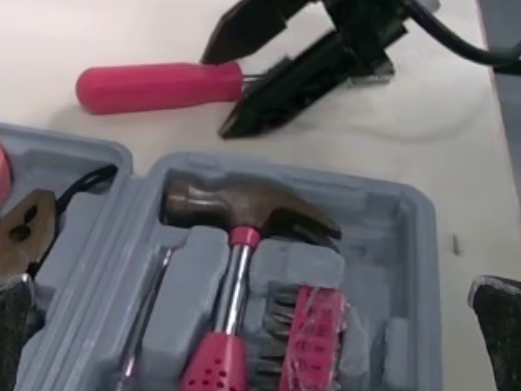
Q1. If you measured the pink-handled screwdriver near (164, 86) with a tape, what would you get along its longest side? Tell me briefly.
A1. Tip to tip, the pink-handled screwdriver near (164, 86) measures about 89 mm.

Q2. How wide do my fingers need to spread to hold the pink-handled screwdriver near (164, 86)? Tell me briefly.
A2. The span of the pink-handled screwdriver near (164, 86) from edge to edge is 22 mm.

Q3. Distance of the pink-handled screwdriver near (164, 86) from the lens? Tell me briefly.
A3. The camera is separated from the pink-handled screwdriver near (164, 86) by 340 mm.

